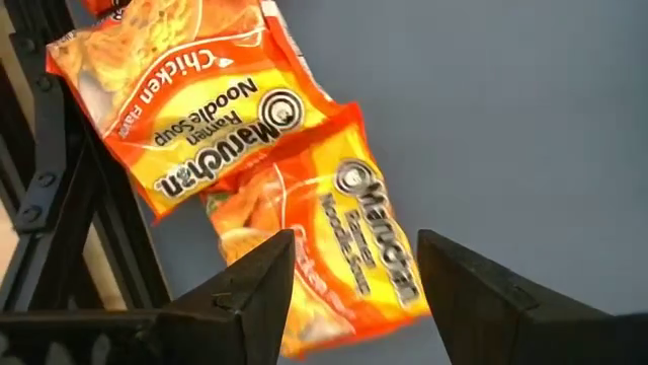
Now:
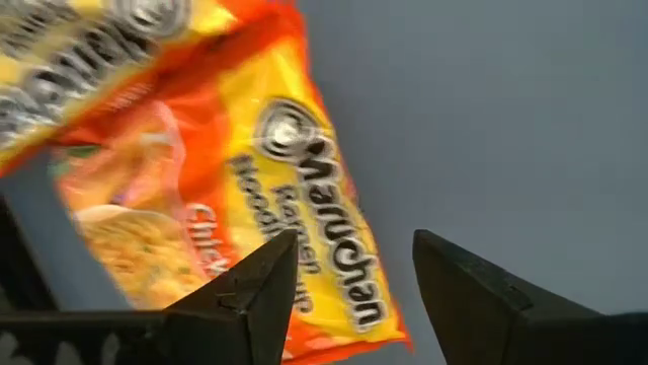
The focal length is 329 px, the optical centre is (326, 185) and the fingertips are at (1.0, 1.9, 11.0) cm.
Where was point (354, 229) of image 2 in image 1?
[396, 237]
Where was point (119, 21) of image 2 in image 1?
[263, 123]
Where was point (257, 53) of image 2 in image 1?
[335, 133]
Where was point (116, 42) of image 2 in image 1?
[256, 133]
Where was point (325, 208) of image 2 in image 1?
[377, 224]
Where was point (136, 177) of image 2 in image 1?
[259, 210]
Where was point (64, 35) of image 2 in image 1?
[227, 131]
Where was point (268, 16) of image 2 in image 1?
[341, 113]
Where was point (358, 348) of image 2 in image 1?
[402, 321]
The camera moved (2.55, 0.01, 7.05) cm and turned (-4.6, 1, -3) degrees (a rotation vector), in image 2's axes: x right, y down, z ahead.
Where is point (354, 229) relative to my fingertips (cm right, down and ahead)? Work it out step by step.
Match in image 1: (396, 237)
Lens distortion: small
With the camera's turn undone = (396, 237) rotated by (4.6, -1, 3) degrees = (387, 213)
Parallax in x = 387 - 354 = 33 px
Pixels from centre = 387 - 326 = 61 px
Depth = (focal length * move right - pixels from centre * move ahead) / parallax = (329 * 2.55 - 61 * 7.05) / 33 = (838.95 - 430.05) / 33 = 408.9 / 33 = 12.4 cm
Right of the camera = (x - centre x) * depth / focal length = (354 - 326) * 12.4 / 329 = 1.1 cm
Down from the camera = (y - centre y) * depth / focal length = (229 - 185) * 12.4 / 329 = 1.7 cm
Offset = (right, down, depth) - fingertips = (1.1, 1.7, 12.4) - (1.0, 1.9, 11.0) = (0.1, -0.2, 1.4) cm
Between the fingers? maybe
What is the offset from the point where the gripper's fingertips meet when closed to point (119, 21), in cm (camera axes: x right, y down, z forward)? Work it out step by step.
Match in image 1: (263, 123)
Lens distortion: small
With the camera's turn undone = (263, 123) rotated by (4.6, -1, 3) degrees = (260, 91)
Parallax in x = 260 - 119 = 141 px
Pixels from centre = 260 - 326 = -66 px
Depth = (focal length * move right - pixels from centre * move ahead) / parallax = (329 * 2.55 - (-66) * 7.05) / 141 = (838.95 - (-465.3)) / 141 = 1304.25 / 141 = 9.2 cm
Right of the camera = (x - centre x) * depth / focal length = (119 - 326) * 9.2 / 329 = -5.8 cm
Down from the camera = (y - centre y) * depth / focal length = (21 - 185) * 9.2 / 329 = -4.6 cm
Offset = (right, down, depth) - fingertips = (-5.8, -4.6, 9.2) - (1.0, 1.9, 11.0) = (-6.8, -6.5, -1.8) cm
Between the fingers? no
